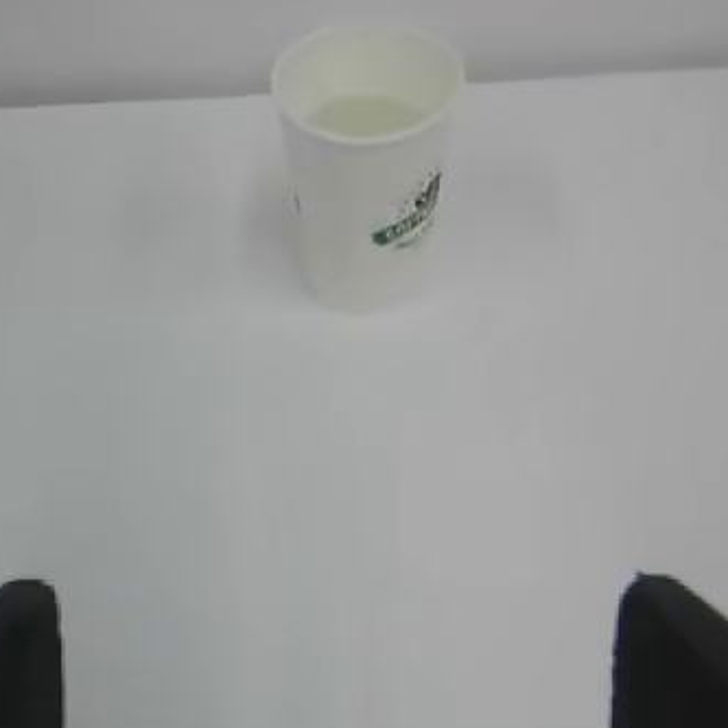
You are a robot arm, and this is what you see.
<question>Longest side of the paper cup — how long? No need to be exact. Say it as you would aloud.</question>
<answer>thirteen centimetres</answer>
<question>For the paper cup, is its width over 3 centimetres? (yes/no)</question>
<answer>yes</answer>
